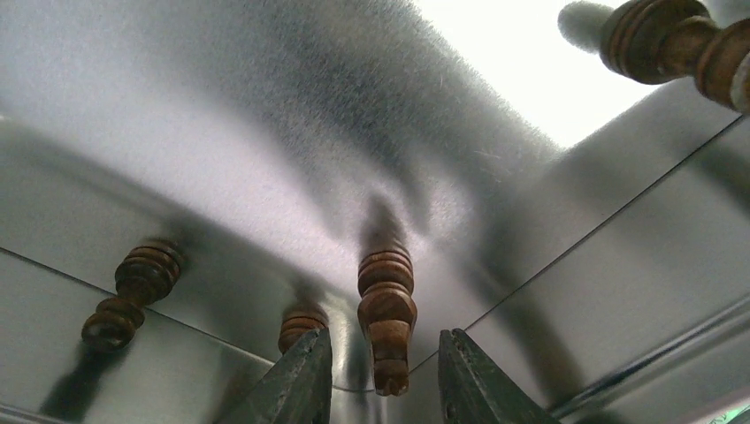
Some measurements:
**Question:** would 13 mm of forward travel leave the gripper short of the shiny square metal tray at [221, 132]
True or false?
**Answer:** True.

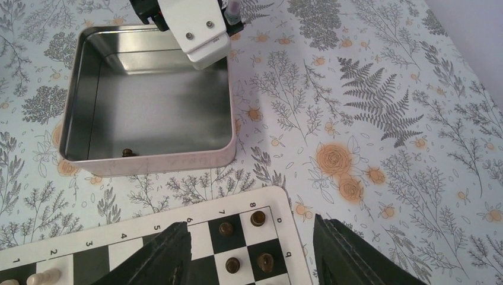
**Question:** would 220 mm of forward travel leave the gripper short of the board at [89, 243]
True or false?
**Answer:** False.

